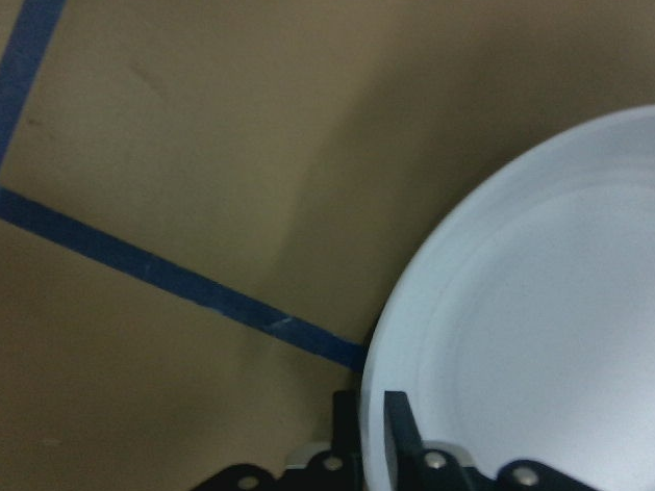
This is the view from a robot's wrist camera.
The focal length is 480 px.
front-most of the point at (15, 146), the point at (608, 363): point at (15, 146)
the point at (98, 309) camera depth (meters): 0.170
the point at (639, 282)–the point at (608, 363) distance (meters): 0.035
